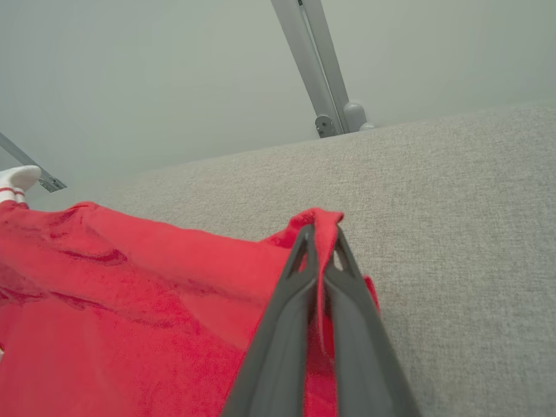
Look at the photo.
- Estimate the distance from the camera to the spot at pixel (158, 406).
- 16.3 cm
- Give me the depth of the spot at pixel (68, 383).
- 19.6 cm
- What distance separates the spot at pixel (484, 319) from the camera?
- 13.1 cm
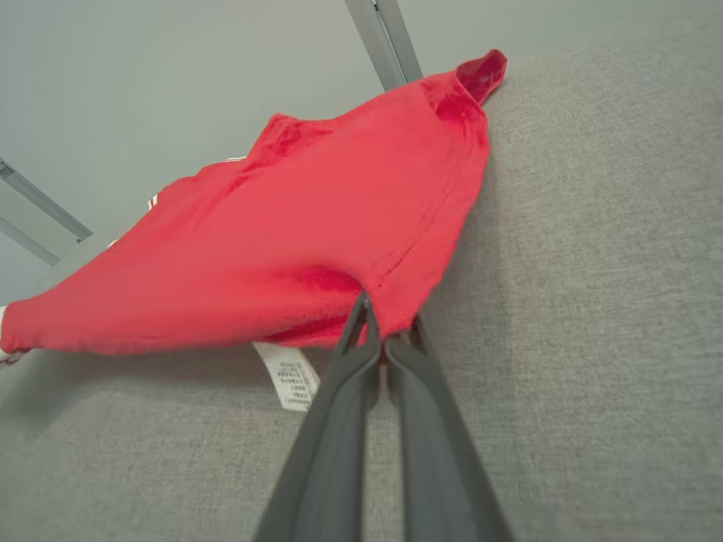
- Estimate the distance from the camera to the spot at pixel (401, 242).
- 15.8 cm
- Give me the depth of the spot at pixel (183, 134).
- 79.1 cm
- What distance separates the spot at pixel (493, 303) from the camera?
- 16.0 cm
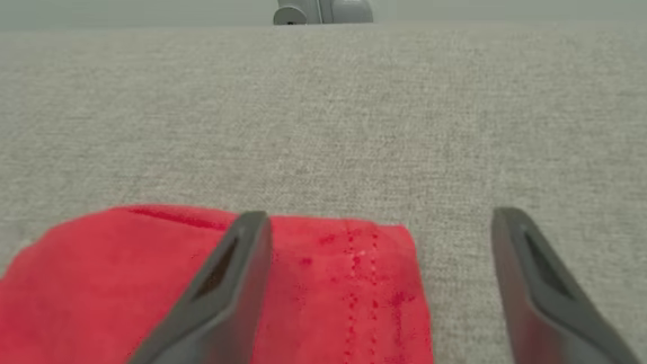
- Estimate the distance from the camera to the spot at pixel (475, 210).
- 14.4 cm
- Give me the depth of the spot at pixel (15, 9).
- 63.4 cm
- What distance separates the spot at pixel (329, 42) from the camera?
- 23.4 cm
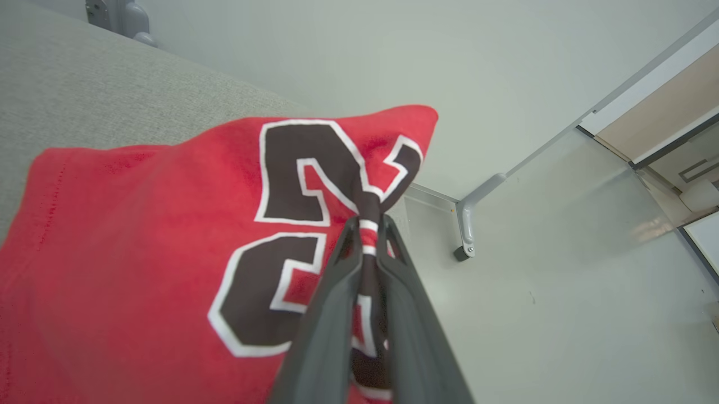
- Estimate the distance from the camera to the spot at pixel (518, 94).
- 62.6 cm
- Give me the depth of the spot at pixel (182, 32).
- 53.8 cm
- What distance separates the spot at pixel (245, 26) from the camera?
- 52.8 cm
